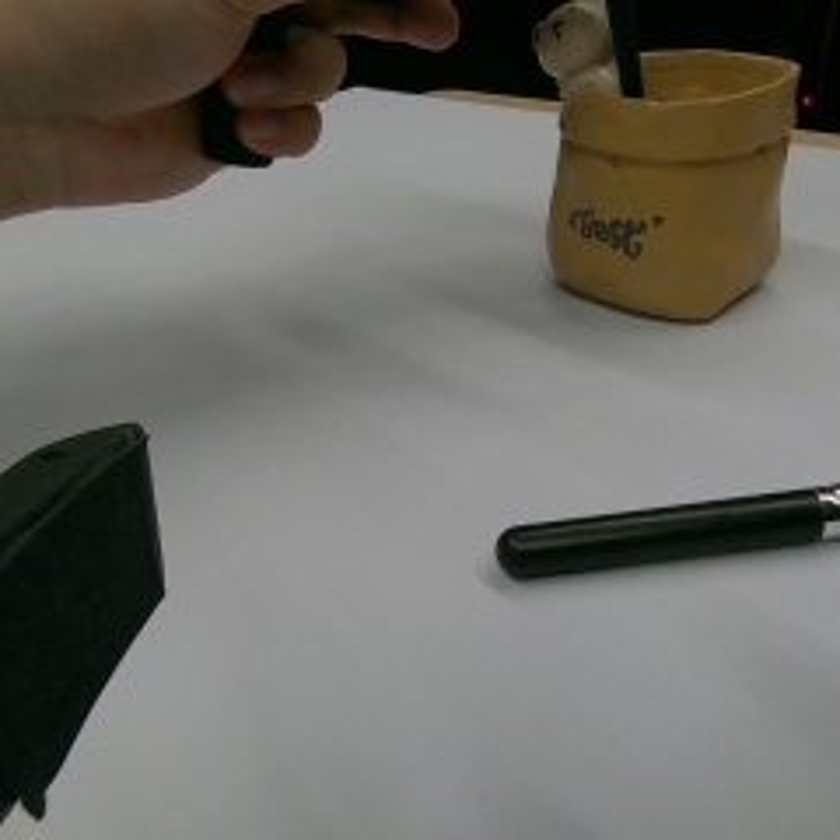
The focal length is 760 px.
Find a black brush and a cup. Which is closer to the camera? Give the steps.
Black brush: at (698, 523), depth: about 17.4 cm
Cup: at (670, 194), depth: about 24.5 cm
Depths: 17.4 < 24.5
Closer: black brush
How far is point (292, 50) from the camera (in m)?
0.237
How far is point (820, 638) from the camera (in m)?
0.157
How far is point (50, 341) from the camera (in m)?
0.316
